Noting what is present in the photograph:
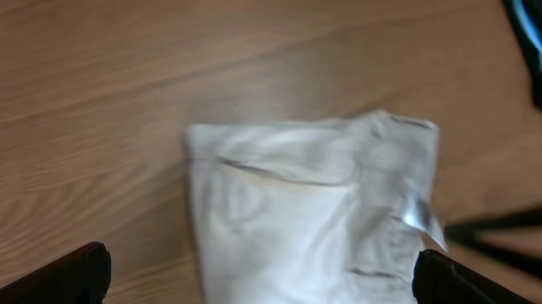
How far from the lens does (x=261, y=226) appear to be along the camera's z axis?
33.0 cm

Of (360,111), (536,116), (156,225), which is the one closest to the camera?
(156,225)

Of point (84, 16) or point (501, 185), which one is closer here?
point (84, 16)

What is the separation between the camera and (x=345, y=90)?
42.0 cm

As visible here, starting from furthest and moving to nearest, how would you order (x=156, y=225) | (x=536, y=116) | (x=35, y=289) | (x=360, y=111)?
(x=536, y=116)
(x=360, y=111)
(x=156, y=225)
(x=35, y=289)

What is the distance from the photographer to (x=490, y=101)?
45.1 cm

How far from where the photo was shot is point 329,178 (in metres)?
0.35

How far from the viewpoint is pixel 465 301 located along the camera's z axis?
0.240 ft

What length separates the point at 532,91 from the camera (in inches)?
18.22

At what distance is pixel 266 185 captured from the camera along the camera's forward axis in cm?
33.7

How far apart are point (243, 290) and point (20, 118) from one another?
31.8 cm

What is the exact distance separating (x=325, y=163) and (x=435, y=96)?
0.675 ft

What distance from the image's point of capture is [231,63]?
0.40 m

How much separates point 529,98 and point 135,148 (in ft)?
1.79

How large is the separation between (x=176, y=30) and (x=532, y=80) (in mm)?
504

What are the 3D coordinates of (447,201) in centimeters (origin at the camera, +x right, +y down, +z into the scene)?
(23.6, 6.6, 42.9)

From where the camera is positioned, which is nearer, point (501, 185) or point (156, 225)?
point (156, 225)

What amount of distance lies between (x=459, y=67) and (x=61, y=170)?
53.1 cm

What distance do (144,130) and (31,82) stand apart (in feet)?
0.46

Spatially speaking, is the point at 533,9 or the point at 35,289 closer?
the point at 35,289

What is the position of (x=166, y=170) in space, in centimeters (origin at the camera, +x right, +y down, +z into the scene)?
(-12.5, 2.2, 37.8)

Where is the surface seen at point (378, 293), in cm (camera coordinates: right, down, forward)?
(11.6, 15.3, 34.6)

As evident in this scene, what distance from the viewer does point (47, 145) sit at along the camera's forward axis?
36.0 cm
